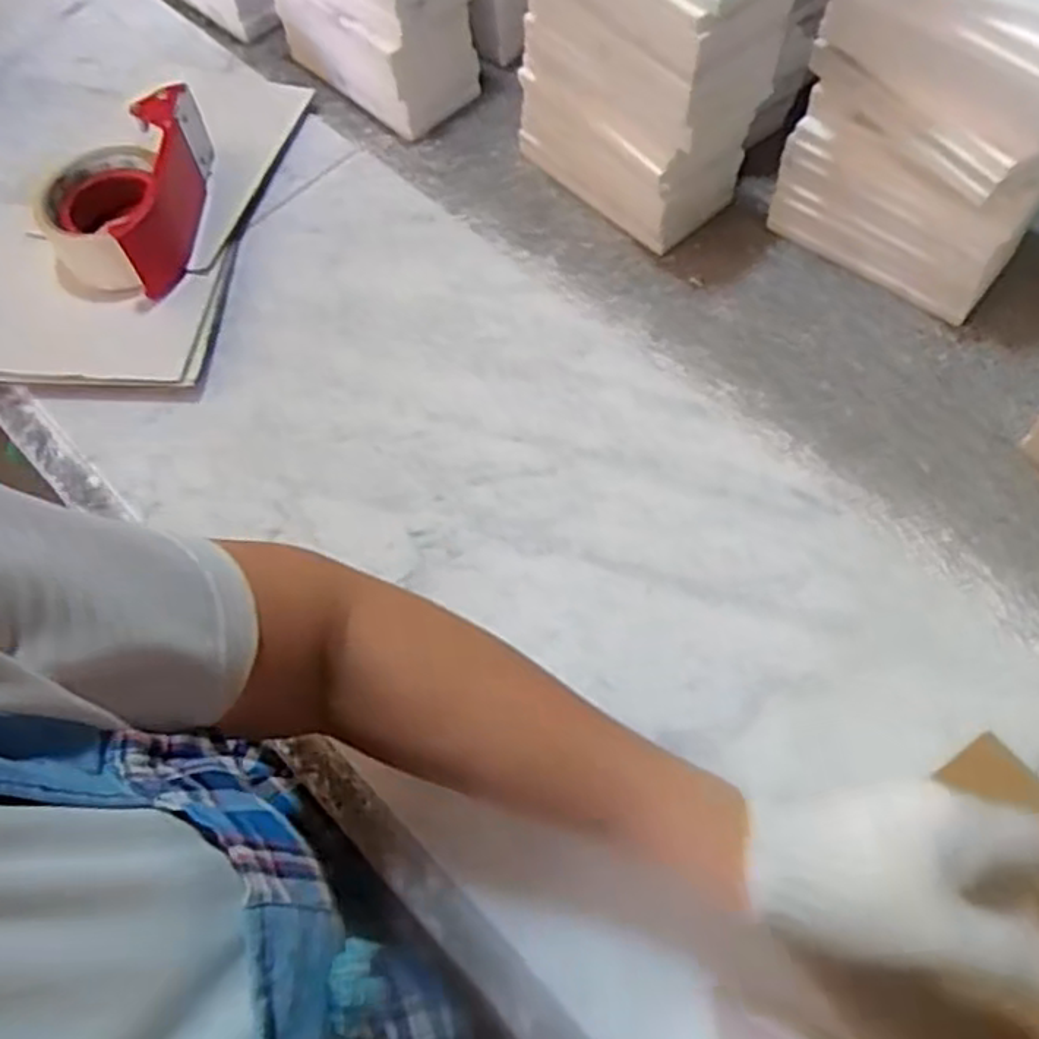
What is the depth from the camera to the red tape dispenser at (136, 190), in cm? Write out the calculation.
Edges: (59, 263), (206, 127)
Actual span across the view ~ 14.0 cm
Span in pixels = sqrt((206 - 59)**2 + (263 - 127)**2) = 200 px
Focal length ~ 910 px
Depth = focal length * actual span / span in pixels = 910 * 14.0 / 200 = 63.7 cm
